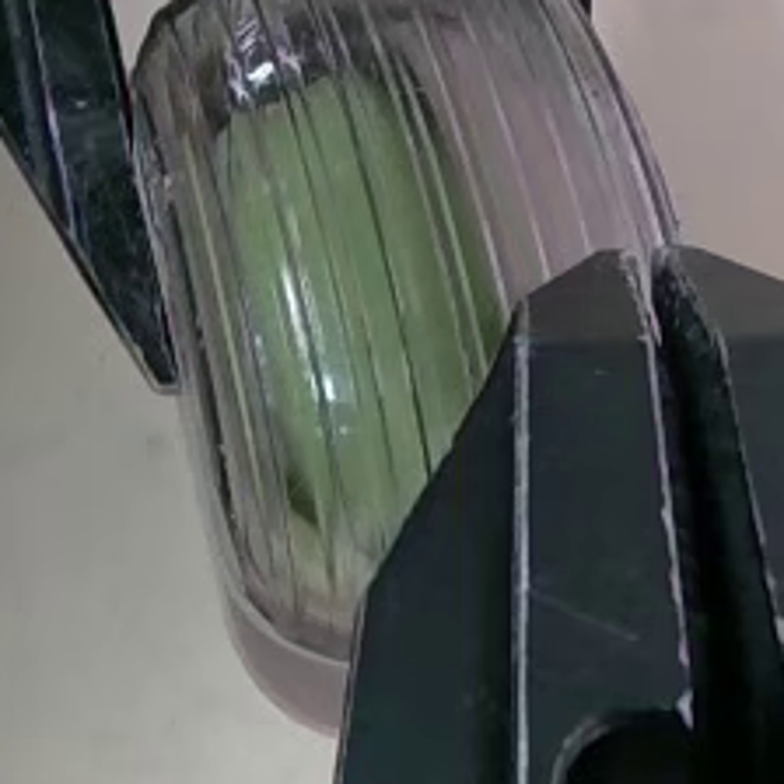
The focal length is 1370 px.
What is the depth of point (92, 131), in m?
0.140
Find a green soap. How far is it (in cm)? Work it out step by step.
Pixel: (365, 288)
Edge pixels: (250, 348), (491, 287)
Span in pixels = sqrt((491 - 250)^2 + (348 - 287)^2) = 249 px
Real span: about 2.0 cm
Depth = focal length * real span / span in pixels = 1370 * 2.0 / 249 = 11.0 cm
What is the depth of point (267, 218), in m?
0.113
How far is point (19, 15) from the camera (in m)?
0.141
